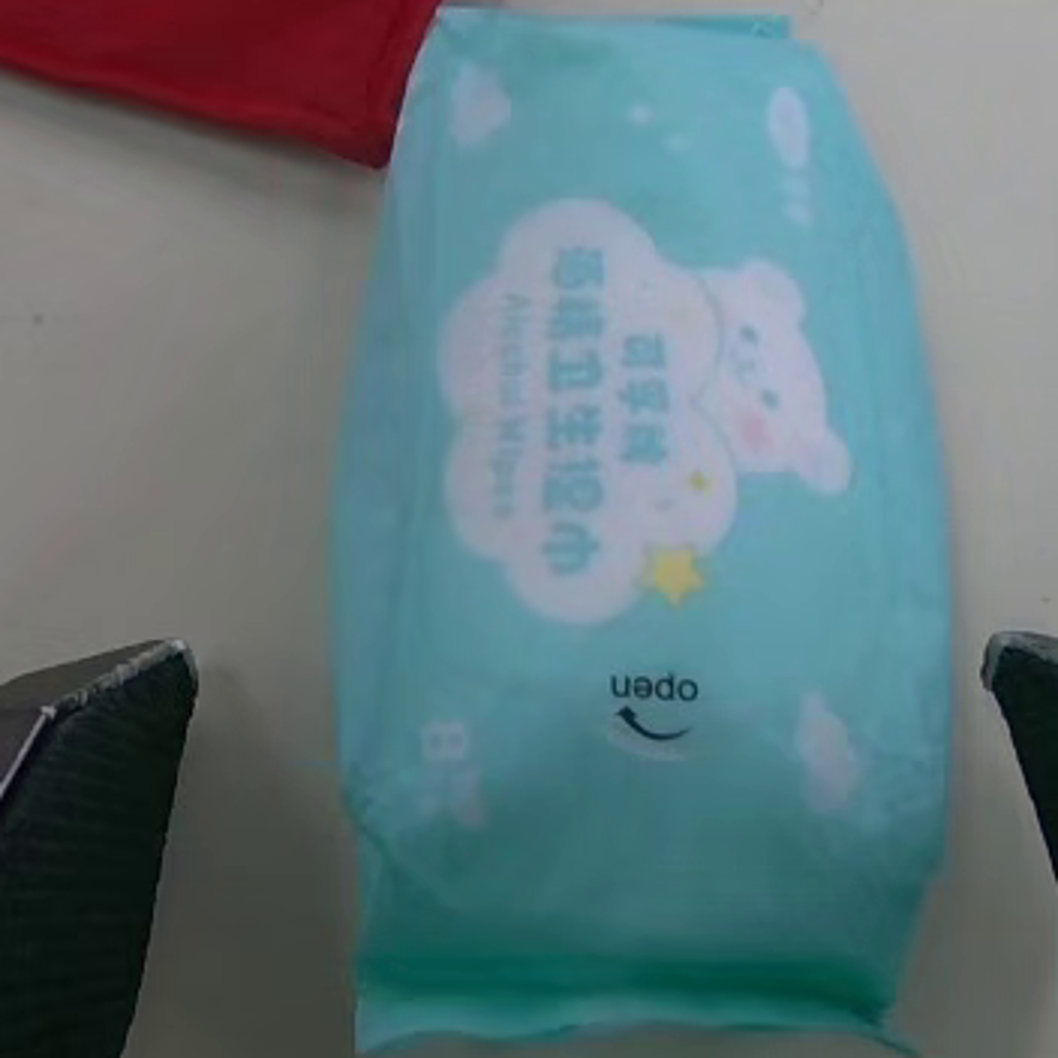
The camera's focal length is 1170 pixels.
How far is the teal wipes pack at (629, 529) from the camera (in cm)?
10.4
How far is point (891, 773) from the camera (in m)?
0.09
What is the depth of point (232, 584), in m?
0.11
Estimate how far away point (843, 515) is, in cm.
9.9
